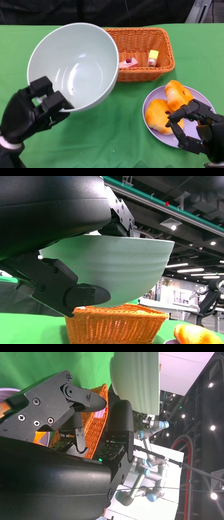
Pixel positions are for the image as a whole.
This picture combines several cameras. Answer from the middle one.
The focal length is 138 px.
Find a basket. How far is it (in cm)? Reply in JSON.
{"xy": [115, 324], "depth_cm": 32.3}
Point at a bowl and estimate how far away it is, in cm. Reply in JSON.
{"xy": [115, 270], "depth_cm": 11.6}
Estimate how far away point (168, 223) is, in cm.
449.6
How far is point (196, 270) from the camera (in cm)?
663.0
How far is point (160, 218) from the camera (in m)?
4.619
